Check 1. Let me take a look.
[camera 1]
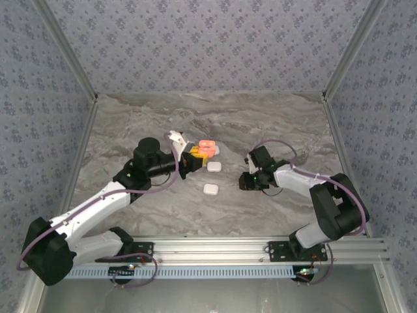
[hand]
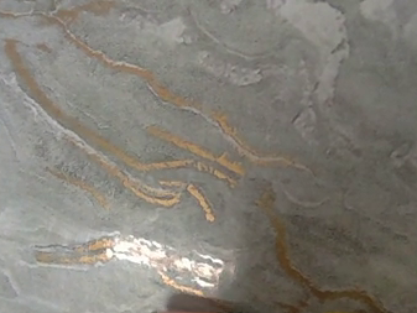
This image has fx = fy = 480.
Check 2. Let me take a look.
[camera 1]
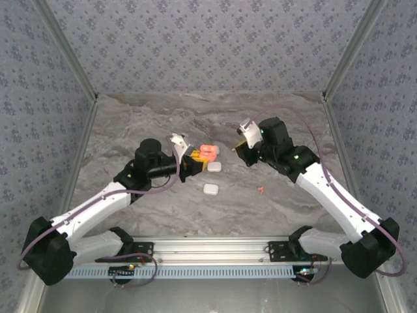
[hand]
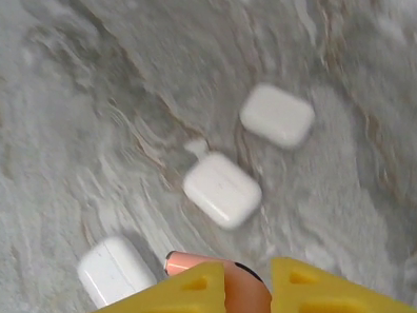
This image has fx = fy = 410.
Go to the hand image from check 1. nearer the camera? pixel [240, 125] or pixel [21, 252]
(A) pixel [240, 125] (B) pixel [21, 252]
A
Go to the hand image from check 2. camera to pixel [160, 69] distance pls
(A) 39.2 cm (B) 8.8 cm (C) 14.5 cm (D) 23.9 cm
A
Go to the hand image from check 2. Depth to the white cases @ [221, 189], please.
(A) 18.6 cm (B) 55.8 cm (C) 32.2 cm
C
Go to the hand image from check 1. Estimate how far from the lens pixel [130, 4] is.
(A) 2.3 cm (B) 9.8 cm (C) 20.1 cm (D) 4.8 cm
B
